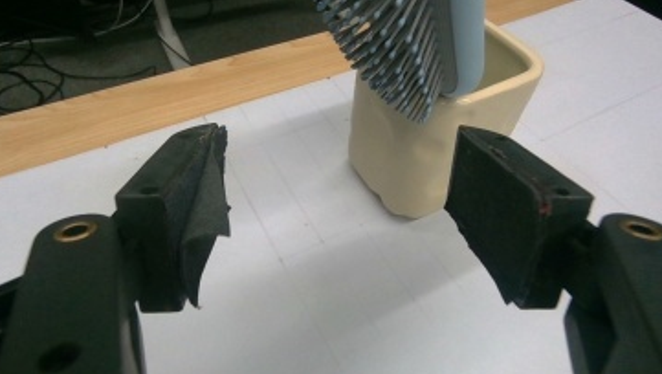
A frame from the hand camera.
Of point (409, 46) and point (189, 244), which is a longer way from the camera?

point (409, 46)

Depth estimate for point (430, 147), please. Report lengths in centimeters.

21.4

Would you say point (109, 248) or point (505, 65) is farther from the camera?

point (505, 65)

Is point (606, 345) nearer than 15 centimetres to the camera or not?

Yep.

